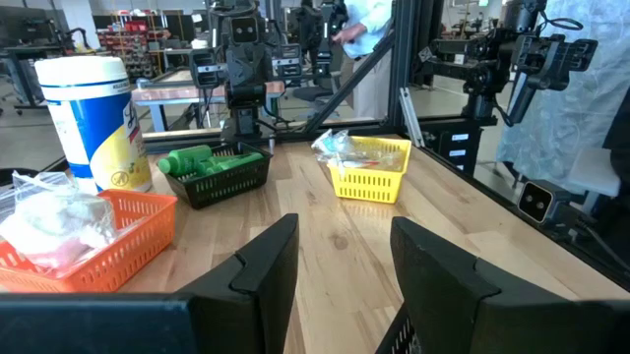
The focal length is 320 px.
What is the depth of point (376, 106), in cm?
83.5
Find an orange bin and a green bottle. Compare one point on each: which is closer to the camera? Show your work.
Orange bin: at (110, 268), depth ≈ 30.9 cm
Green bottle: at (178, 165), depth ≈ 46.9 cm
Depths: 30.9 < 46.9
Closer: orange bin
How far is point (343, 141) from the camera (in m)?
0.449
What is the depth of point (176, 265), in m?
0.362
